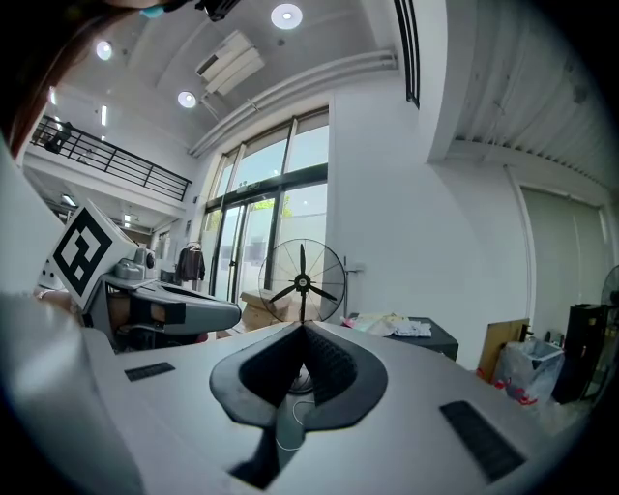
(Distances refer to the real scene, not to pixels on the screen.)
Euclidean distance the spot at pixel (183, 204) to the spot at pixel (323, 232): 13.7 feet
the spot at pixel (330, 172) → the spot at pixel (265, 164) length: 5.3 feet
which farther the spot at pixel (183, 204) vs the spot at pixel (247, 164): the spot at pixel (183, 204)
the spot at pixel (233, 308) z-depth: 0.4 feet
the spot at pixel (265, 164) behind the spot at pixel (323, 232) (depth): 2.3 feet
the spot at pixel (274, 261) depth estimate: 6.6 feet
